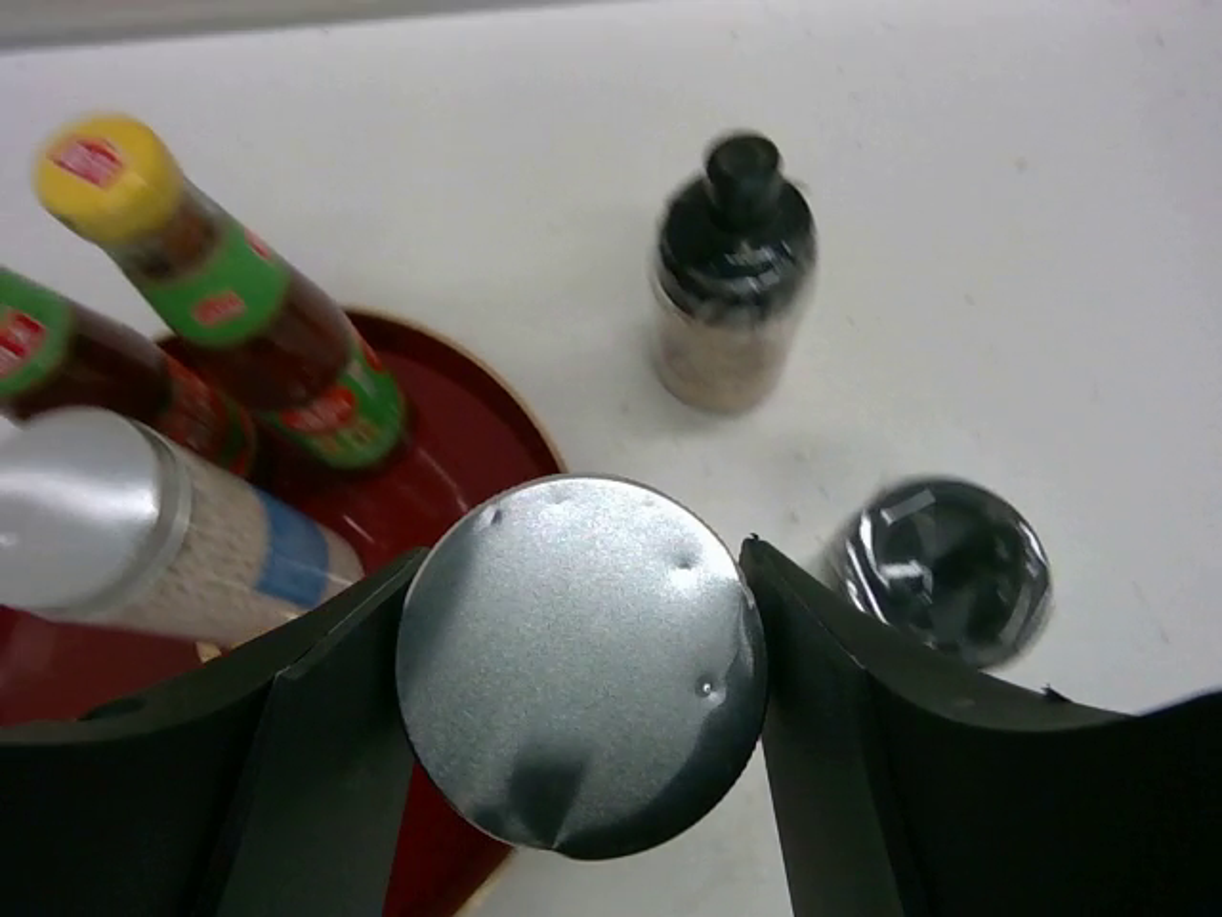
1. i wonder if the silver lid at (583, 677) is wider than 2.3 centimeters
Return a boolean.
true
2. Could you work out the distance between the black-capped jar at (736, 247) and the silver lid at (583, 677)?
19.1 centimeters
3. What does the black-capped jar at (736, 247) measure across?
5.7 centimeters
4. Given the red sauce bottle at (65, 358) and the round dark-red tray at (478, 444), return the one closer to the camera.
the red sauce bottle
